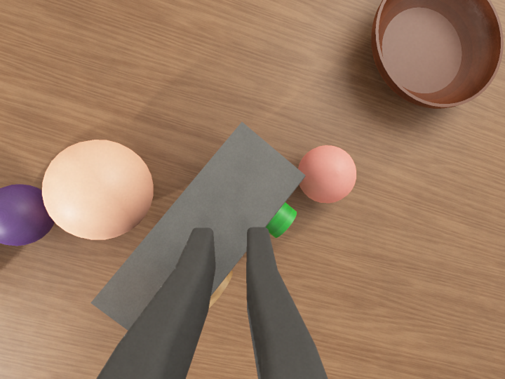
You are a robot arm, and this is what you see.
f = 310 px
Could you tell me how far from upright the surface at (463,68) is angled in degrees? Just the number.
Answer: 61
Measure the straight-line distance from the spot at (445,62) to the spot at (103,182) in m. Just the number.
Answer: 0.294
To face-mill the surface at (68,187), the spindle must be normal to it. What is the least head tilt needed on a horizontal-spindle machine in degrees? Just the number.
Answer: 80
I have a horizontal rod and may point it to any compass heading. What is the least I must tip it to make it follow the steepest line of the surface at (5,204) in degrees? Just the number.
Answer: 22
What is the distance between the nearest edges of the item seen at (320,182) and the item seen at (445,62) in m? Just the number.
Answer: 0.067
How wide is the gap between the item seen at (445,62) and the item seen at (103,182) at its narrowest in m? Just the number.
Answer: 0.195
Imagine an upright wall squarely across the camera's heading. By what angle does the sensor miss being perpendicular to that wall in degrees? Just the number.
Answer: 8
